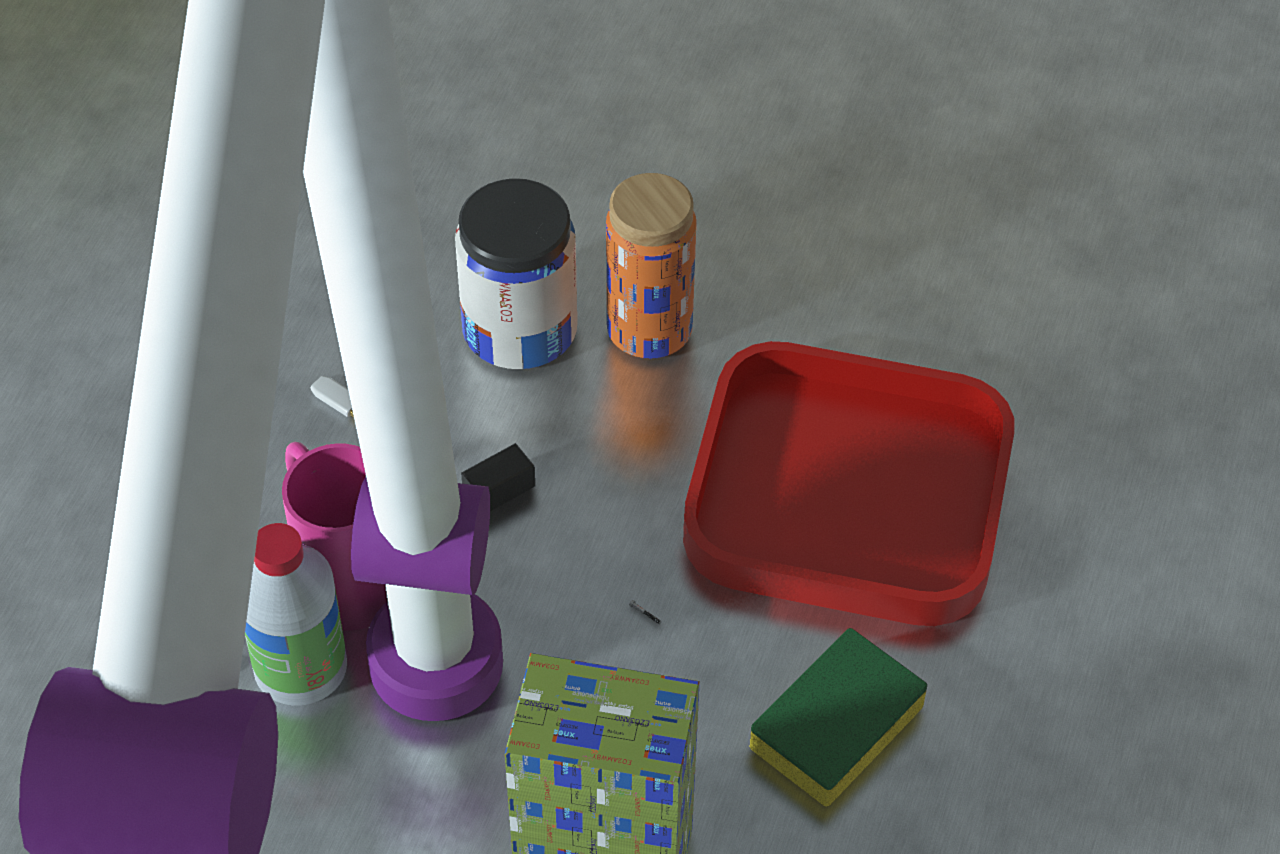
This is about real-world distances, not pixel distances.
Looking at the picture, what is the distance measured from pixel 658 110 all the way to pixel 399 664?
21.19 inches

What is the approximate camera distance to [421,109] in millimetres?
1889

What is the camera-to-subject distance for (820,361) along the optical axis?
1.72 meters

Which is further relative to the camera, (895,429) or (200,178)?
(895,429)

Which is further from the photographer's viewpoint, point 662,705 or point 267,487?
point 267,487

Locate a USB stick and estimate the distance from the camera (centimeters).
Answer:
[333,395], 171.6 centimeters

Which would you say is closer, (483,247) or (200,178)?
(200,178)

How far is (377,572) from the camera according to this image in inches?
57.30

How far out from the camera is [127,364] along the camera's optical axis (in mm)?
1741

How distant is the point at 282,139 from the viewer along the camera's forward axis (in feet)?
2.92

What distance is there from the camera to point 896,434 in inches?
67.12

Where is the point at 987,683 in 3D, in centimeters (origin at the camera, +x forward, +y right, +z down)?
(159.1, 22.2, 16.4)

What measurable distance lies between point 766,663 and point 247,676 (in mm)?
332

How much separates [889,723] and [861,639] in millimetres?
63

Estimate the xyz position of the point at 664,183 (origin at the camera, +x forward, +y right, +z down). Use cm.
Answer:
(166.3, 1.6, -16.3)

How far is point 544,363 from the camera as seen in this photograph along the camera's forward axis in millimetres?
1735

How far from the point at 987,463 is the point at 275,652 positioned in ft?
1.64

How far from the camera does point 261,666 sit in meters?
1.55
